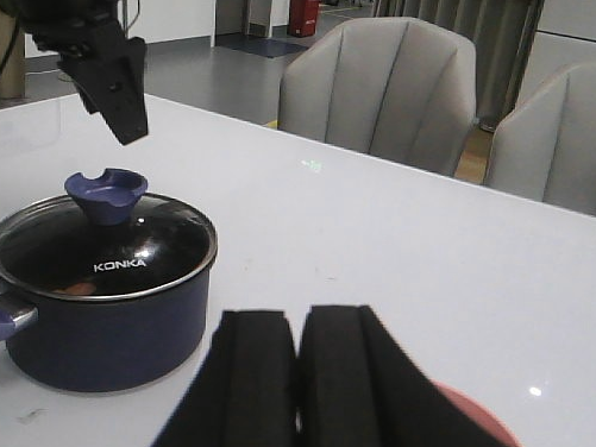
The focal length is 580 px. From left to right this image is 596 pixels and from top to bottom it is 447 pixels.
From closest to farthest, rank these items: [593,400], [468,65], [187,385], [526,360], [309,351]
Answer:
1. [309,351]
2. [187,385]
3. [593,400]
4. [526,360]
5. [468,65]

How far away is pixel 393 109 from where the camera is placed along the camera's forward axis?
1.44 m

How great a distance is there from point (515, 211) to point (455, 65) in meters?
0.59

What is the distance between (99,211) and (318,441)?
37.5 centimetres

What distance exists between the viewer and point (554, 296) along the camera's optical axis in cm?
64.9

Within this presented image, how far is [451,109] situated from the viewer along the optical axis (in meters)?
1.29

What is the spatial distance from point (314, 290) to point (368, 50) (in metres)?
0.98

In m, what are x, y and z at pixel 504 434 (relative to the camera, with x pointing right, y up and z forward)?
(0.133, -0.135, 0.391)

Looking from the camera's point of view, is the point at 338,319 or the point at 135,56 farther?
the point at 135,56

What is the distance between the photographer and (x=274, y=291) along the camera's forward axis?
1.938 feet

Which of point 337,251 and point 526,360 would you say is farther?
point 337,251

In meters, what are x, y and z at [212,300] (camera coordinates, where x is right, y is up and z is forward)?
(-0.082, -0.073, 0.562)

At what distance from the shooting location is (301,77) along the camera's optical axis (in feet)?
4.67

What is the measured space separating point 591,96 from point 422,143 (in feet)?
1.16

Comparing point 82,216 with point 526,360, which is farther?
point 526,360

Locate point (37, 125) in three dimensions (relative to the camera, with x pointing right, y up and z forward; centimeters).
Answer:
(-41.6, 15.7, 92.2)

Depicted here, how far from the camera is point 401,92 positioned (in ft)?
4.66

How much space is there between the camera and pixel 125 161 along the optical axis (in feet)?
2.76

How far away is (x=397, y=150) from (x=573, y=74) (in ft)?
1.34

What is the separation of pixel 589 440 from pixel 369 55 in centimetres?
113.2

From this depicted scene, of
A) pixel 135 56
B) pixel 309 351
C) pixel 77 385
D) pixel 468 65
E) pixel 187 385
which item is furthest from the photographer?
pixel 468 65

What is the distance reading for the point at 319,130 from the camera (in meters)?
1.48

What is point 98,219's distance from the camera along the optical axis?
17.56 inches
